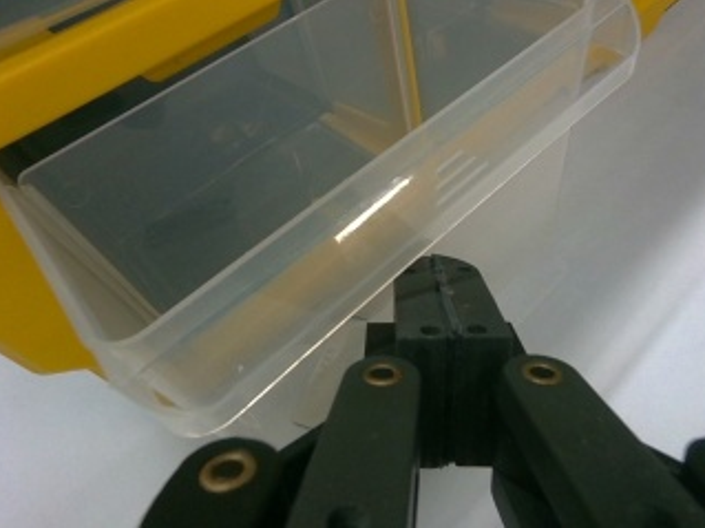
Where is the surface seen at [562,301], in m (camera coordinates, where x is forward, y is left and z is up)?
(0.174, -0.079, -0.014)

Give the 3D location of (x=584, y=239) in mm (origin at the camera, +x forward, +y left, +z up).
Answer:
(188, -95, 10)

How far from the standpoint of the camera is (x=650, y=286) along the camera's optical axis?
0.17 m

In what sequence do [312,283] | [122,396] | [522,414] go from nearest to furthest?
[522,414], [312,283], [122,396]

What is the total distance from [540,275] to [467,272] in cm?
9.1

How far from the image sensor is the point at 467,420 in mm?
77

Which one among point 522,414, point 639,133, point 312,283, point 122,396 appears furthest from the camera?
point 639,133

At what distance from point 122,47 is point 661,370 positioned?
0.18 m

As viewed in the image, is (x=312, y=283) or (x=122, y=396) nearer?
(x=312, y=283)

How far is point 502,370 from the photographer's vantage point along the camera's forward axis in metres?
0.07

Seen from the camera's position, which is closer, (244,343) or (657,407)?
(244,343)

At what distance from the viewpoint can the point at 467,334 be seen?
0.08 m

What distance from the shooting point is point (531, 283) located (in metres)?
0.18

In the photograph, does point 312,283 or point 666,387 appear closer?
point 312,283

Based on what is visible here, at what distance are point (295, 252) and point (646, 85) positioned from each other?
244 mm

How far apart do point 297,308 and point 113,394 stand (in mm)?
146

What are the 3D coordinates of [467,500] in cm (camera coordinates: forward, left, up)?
(14.1, -3.4, -7.1)

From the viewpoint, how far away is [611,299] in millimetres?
170

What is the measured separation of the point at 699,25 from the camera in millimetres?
258

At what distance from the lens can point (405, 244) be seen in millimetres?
95

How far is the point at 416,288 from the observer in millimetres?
96
